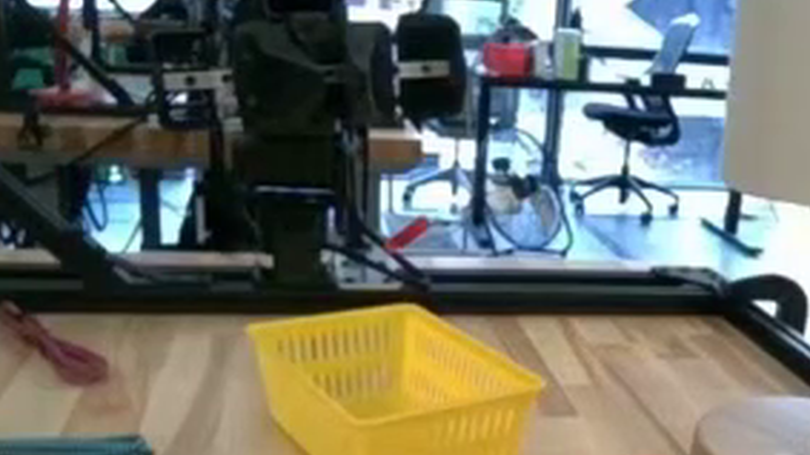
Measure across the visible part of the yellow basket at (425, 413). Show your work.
Actual span ≈ 15.0 cm
Edges: (279, 421), (543, 385)
Apparent span = √((543 - 279)² + (421 - 385)²) = 266 px
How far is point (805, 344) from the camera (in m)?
0.708
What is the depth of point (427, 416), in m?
0.468
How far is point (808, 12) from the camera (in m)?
0.377
